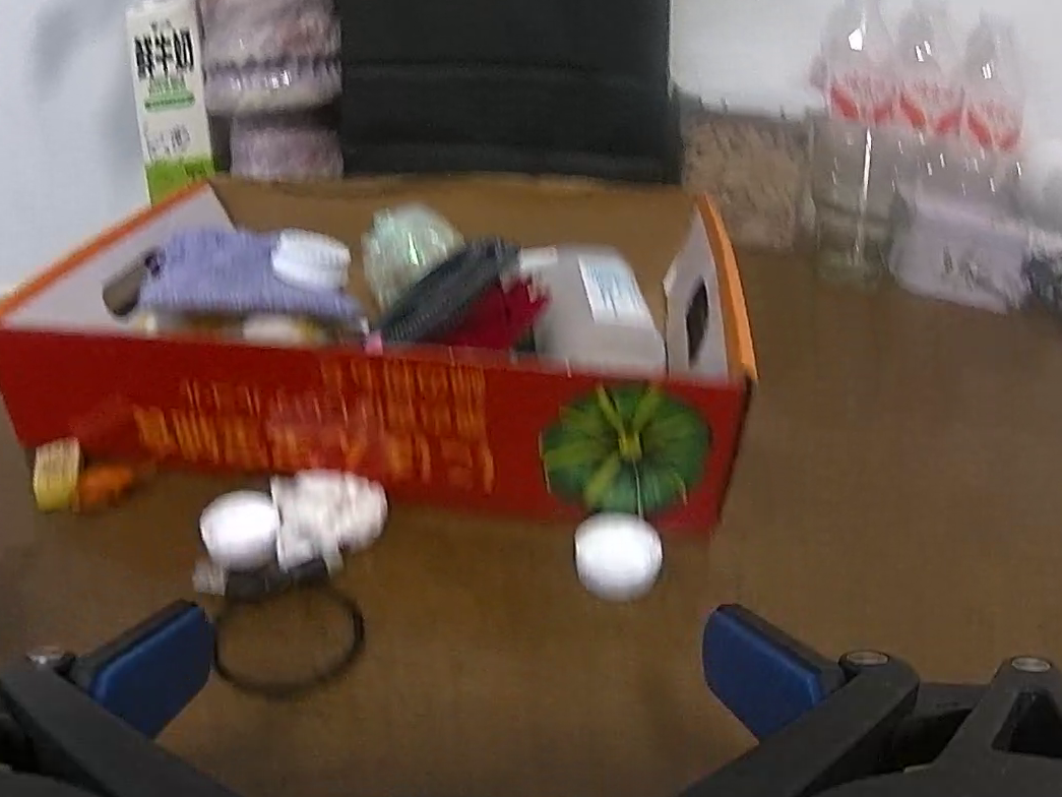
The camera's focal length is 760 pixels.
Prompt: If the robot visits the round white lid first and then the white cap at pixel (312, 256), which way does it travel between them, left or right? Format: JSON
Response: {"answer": "left"}

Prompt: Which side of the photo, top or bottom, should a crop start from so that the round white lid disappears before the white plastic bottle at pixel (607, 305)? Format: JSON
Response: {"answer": "bottom"}

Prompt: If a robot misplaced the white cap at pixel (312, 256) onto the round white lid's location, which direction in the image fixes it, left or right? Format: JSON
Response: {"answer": "left"}

